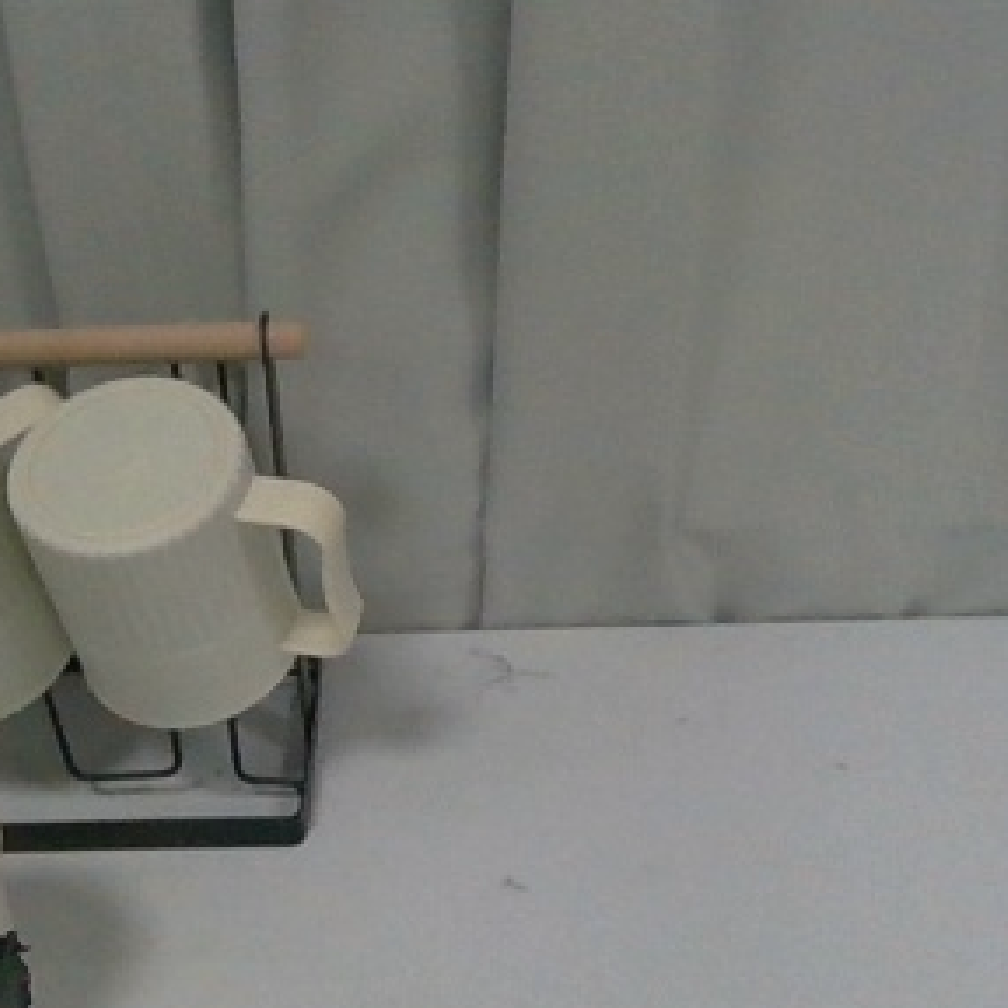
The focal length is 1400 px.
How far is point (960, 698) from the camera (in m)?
0.589
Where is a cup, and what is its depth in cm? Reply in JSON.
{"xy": [148, 516], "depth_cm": 41.9}
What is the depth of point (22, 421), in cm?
45.0
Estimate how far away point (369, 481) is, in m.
0.585
